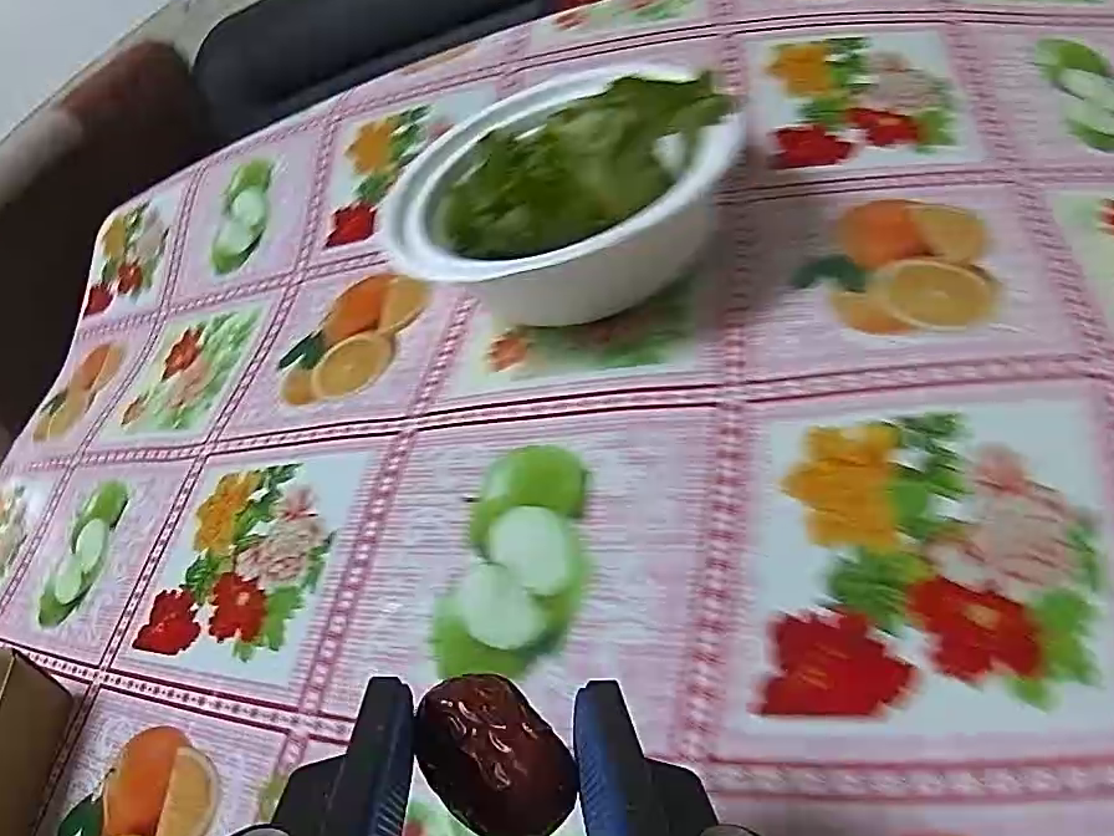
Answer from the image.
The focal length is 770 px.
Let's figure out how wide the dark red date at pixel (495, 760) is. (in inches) 0.8
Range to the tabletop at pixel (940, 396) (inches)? 7.9
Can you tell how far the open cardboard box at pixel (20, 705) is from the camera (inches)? 10.3
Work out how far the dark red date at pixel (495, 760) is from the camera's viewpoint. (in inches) 4.5
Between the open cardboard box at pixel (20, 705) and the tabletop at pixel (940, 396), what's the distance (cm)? 35.0
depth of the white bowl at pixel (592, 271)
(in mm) 247
